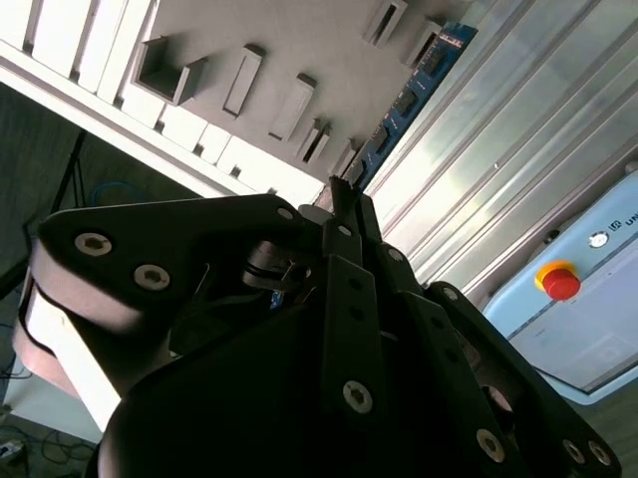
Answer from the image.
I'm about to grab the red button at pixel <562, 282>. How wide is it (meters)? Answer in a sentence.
The width of the red button at pixel <562, 282> is 0.04 m.
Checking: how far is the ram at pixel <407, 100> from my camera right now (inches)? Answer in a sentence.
The camera sees the ram at pixel <407, 100> at a depth of 6 in.
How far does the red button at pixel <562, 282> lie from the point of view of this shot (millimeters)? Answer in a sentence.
From the viewpoint of this photo, the red button at pixel <562, 282> is 354 mm away.
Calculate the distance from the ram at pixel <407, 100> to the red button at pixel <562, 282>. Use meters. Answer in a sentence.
The 3D distance between the ram at pixel <407, 100> and the red button at pixel <562, 282> comes to 0.29 m.
